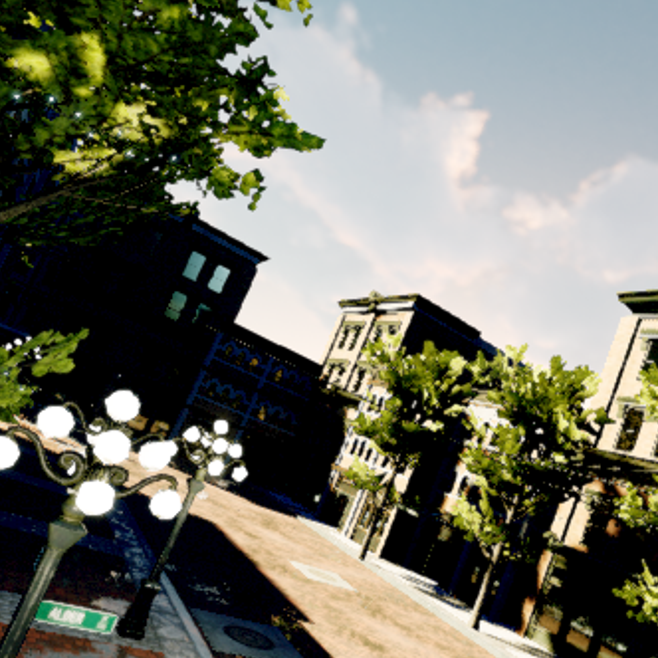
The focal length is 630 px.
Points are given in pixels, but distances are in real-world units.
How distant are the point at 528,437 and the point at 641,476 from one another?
500cm

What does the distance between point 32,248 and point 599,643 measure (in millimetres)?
40869

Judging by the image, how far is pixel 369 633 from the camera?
16159 millimetres

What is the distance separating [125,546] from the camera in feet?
51.1

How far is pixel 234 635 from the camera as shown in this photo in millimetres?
12309

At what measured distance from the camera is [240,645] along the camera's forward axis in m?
11.9

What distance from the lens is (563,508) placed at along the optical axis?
2441 cm

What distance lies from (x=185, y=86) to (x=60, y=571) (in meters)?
10.2

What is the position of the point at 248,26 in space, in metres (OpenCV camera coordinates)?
(-0.51, -2.06, 4.76)

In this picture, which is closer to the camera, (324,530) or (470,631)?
(470,631)

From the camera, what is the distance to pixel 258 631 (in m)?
13.1

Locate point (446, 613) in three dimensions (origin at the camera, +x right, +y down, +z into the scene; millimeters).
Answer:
(4451, 10672, 22320)

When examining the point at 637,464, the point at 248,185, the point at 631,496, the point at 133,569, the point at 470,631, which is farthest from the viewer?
the point at 637,464

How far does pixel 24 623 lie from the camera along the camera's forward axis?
192 inches

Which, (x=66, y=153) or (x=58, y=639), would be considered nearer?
(x=66, y=153)

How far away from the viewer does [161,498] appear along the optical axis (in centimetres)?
527

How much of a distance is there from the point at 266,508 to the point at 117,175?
30.6 meters

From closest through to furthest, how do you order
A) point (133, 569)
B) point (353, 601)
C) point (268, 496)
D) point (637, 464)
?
point (133, 569), point (353, 601), point (637, 464), point (268, 496)

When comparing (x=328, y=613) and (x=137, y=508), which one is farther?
(x=137, y=508)

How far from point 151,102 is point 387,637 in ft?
49.9

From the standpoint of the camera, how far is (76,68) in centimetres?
516

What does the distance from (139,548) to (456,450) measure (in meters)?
19.3

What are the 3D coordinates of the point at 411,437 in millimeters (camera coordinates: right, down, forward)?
(3768, 4903, 27457)
